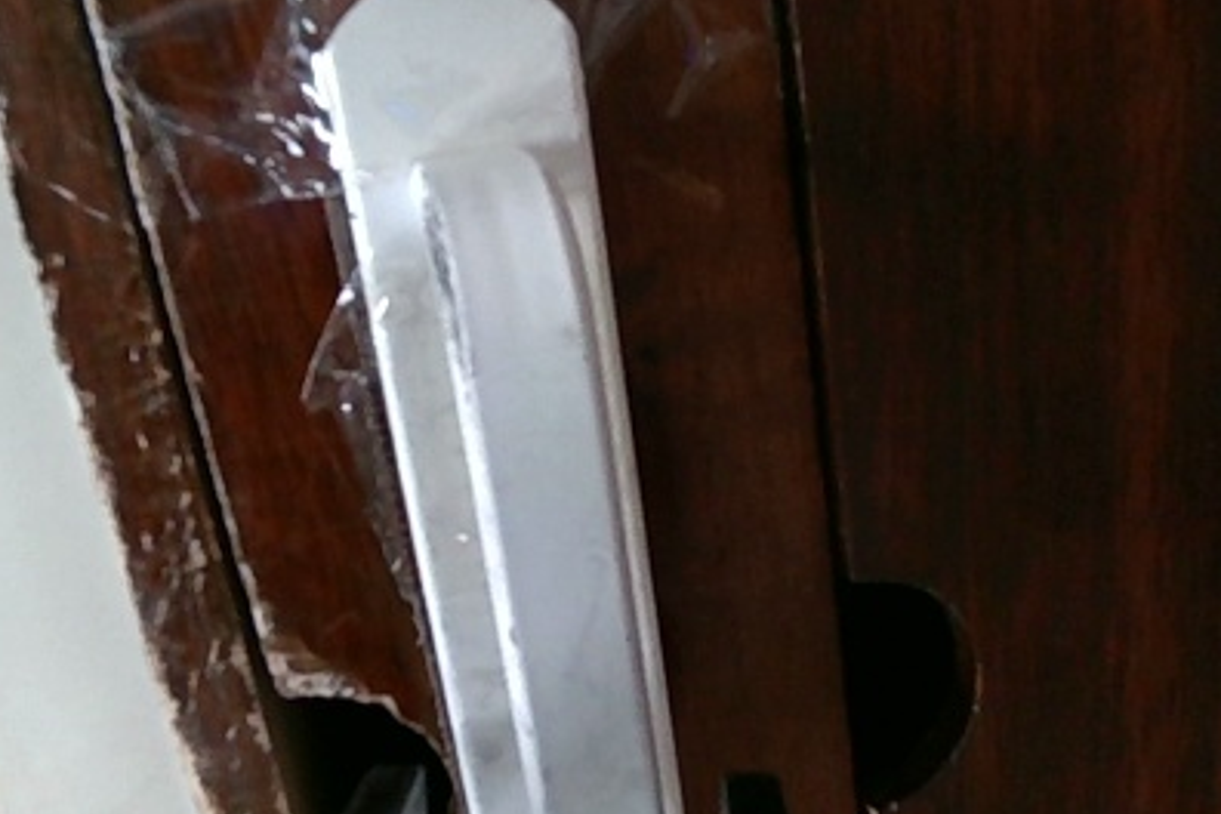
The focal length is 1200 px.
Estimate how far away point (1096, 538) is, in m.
0.191
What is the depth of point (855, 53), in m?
0.163
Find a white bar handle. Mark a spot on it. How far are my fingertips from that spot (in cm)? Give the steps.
Where the fingertips would meet: pixel (552, 769), depth ≈ 16.3 cm
White bar handle: pixel (451, 69), depth ≈ 14.7 cm
Forward = object depth - fingertip depth = 14.7 - 16.3 = -1.6 cm
Right of the fingertips ≈ -1.1 cm
Down from the fingertips ≈ -9.1 cm
Distance = sqrt(forward^2 + right^2 + down^2) = sqrt((-1.6)^2 + (-1.1)^2 + (-9.1)^2) = 9.3 cm
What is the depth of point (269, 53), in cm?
15.0
